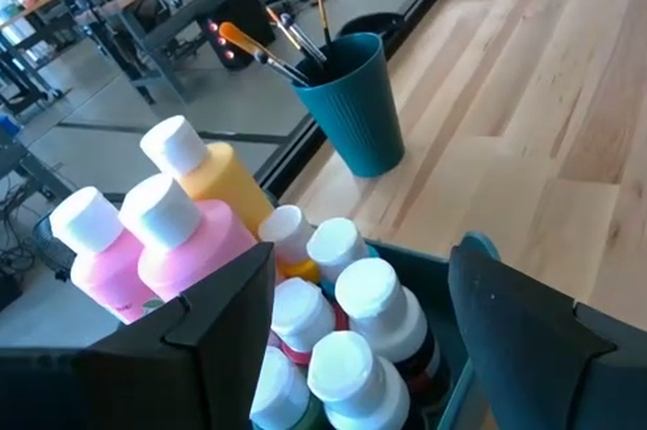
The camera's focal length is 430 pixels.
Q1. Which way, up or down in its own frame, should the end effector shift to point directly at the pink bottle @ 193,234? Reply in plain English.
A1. For pointing at the pink bottle @ 193,234, the required vertical shift in the end effector's frame is down.

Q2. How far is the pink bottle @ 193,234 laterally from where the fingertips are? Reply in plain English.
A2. Seen from the wrist camera, the pink bottle @ 193,234 is offset from the fingertips by 7 centimetres to the left.

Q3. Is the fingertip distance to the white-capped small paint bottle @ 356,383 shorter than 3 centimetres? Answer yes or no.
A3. no

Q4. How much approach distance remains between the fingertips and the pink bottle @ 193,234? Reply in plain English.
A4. In the gripper's forward direction, the gap from the tips to the pink bottle @ 193,234 measures 7 centimetres.

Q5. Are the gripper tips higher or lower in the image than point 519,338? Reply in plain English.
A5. The gripper tips are higher in the image.

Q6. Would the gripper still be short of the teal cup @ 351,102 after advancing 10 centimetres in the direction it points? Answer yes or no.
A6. yes

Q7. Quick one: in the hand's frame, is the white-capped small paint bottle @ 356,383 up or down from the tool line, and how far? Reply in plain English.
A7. The up/down move of the end effector in its own frame that lines it up with the white-capped small paint bottle @ 356,383 is 6 centimetres down.

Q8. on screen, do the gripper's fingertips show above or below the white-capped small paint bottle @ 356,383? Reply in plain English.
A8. In the picture, the gripper's fingertips are above the white-capped small paint bottle @ 356,383.

